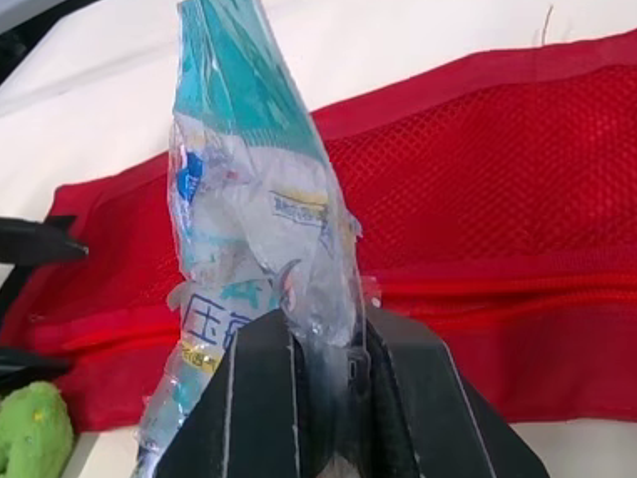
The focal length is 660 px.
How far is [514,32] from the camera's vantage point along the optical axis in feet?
1.048

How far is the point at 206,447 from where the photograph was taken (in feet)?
0.210

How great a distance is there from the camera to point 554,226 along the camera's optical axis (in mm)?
214

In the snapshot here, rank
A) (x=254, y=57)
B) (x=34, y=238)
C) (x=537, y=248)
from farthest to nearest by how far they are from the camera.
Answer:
(x=34, y=238) > (x=537, y=248) > (x=254, y=57)

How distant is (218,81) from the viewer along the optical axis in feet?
0.344

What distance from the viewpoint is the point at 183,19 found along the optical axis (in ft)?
0.373

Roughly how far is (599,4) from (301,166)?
10.25 inches

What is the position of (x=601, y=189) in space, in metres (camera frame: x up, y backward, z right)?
(0.015, -0.218, 0.088)

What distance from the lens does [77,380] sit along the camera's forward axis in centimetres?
27.9

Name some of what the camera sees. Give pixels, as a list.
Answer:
- clear packet (249, 146)

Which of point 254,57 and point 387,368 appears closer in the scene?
point 387,368

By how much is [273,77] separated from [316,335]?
0.136ft

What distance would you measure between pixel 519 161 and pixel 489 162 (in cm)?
1.1

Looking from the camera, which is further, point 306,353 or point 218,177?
point 218,177

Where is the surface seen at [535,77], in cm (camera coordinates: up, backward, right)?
(6.4, -27.8, 8.6)

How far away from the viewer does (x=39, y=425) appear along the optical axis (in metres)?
0.251

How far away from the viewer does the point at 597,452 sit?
0.552 feet
